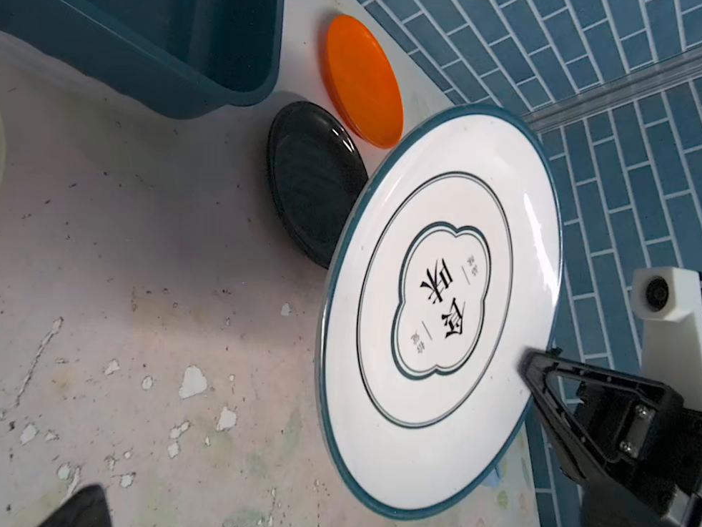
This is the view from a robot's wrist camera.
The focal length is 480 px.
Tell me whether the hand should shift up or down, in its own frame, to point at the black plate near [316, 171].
Down
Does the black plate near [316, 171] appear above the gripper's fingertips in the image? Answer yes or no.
Yes
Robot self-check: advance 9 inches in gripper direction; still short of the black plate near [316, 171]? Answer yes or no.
Yes
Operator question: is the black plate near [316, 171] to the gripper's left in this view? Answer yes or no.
Yes
